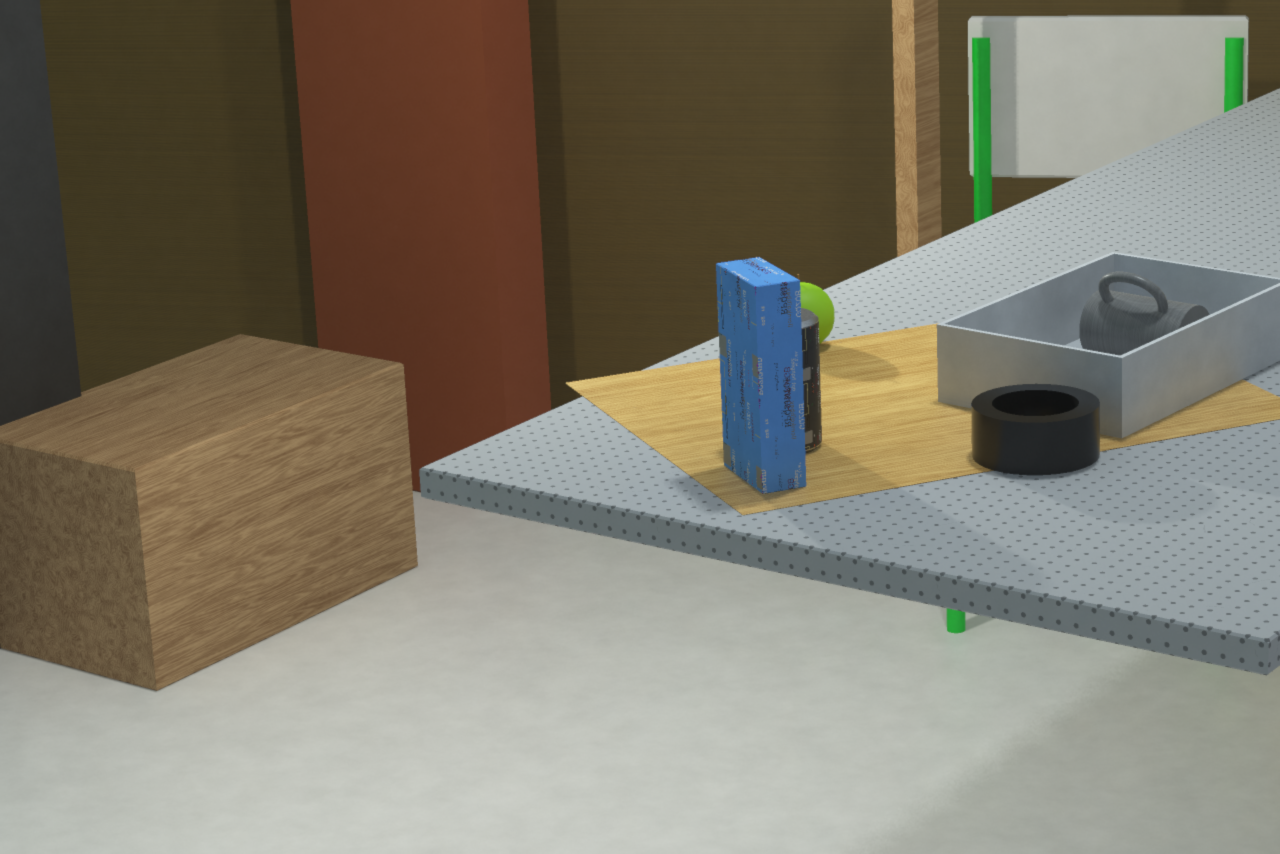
Query: Depth reading at the mug at [1131, 316]?
[A] 2.96 m
[B] 1.76 m
[C] 1.05 m
[D] 4.96 m
Result: [A] 2.96 m
Query: Quick check: how far is the mug at [1131, 316] from the box at [761, 374]?
[A] 0.47 m
[B] 0.21 m
[C] 0.10 m
Result: [A] 0.47 m
Query: What distance is the box at [761, 374] from the camera at?
[A] 2.66 m
[B] 11.05 m
[C] 5.42 m
[D] 22.52 m
Result: [A] 2.66 m
Query: Tell me whether point [555, 356] is closer to the camera than point [793, 353].
[A] No
[B] Yes
Result: [A] No
Query: Point [1058, 405] — depth?
[A] 2.78 m
[B] 4.17 m
[C] 6.26 m
Result: [A] 2.78 m
